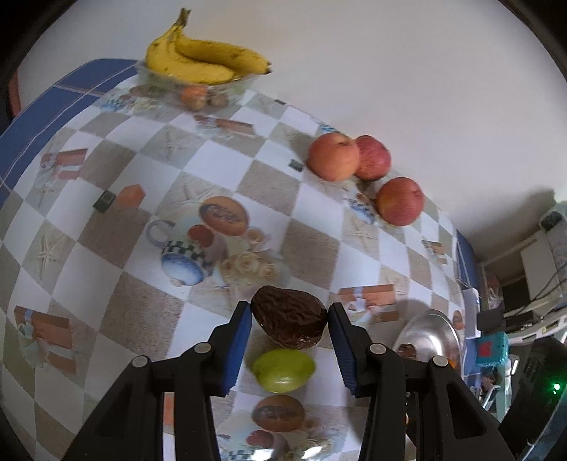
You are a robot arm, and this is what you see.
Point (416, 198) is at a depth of 11.1 in.
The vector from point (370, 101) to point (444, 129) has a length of 6.2 in.
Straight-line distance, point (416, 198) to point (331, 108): 8.8 in.
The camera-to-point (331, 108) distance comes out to 13.3 in.
